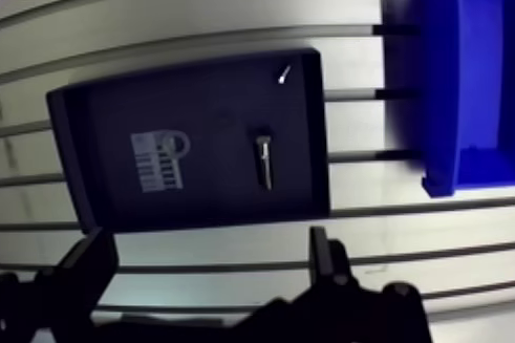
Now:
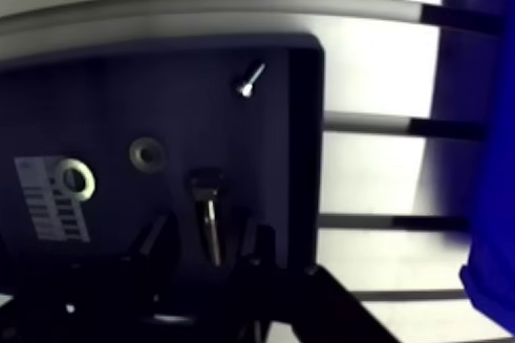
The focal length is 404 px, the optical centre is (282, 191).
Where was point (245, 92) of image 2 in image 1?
[281, 81]
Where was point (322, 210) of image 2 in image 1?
[329, 150]
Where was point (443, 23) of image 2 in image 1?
[385, 33]
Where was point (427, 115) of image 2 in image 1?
[383, 87]
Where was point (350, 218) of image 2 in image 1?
[347, 156]
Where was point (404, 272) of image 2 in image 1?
[387, 190]
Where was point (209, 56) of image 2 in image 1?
[258, 63]
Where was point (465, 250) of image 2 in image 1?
[422, 170]
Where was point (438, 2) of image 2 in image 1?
[380, 22]
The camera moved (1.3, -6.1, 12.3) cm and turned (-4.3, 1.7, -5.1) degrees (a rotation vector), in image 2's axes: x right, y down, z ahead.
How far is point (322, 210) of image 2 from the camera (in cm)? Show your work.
Same point in image 1: (329, 150)
Lens distortion: small
With the camera's turn undone = (329, 150) rotated by (4.3, -1.7, 5.1) degrees = (322, 123)
Parallax in y = 123 - 210 = -87 px
Pixels from centre = 123 - 191 = -68 px
Depth = (focal length * move down - pixels from centre * move ahead) / parallax = (404 * (-6.1) - (-68) * 12.3) / (-87) = (-2464.4 - (-836.4)) / (-87) = -1628 / (-87) = 18.7 cm
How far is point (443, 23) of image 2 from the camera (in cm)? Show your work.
Same point in image 1: (385, 33)
Lens distortion: too large to triangulate
Depth ~ 15.1 cm
